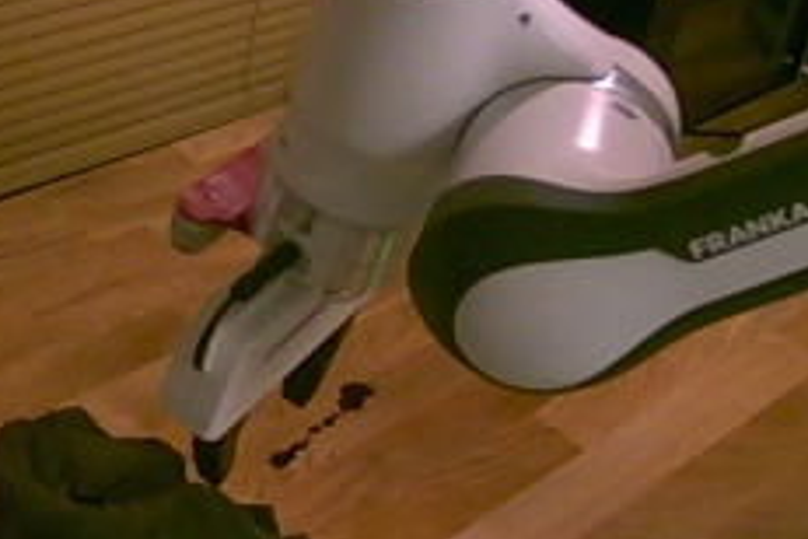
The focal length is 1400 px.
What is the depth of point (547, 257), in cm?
53.2
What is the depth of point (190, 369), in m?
0.675
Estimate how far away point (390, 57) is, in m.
0.589
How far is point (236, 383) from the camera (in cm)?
66.6
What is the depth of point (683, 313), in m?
0.535
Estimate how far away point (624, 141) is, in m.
0.579
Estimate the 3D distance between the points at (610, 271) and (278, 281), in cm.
18.9
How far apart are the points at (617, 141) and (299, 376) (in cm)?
31.5
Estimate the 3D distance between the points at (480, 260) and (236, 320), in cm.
14.8
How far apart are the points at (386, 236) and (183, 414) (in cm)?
13.4
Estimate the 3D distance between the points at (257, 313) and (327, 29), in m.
0.142
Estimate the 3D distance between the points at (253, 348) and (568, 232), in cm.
18.0
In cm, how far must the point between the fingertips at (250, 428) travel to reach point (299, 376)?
4.3
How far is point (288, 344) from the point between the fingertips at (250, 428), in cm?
14.0
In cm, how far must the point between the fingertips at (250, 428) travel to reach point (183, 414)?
14.7
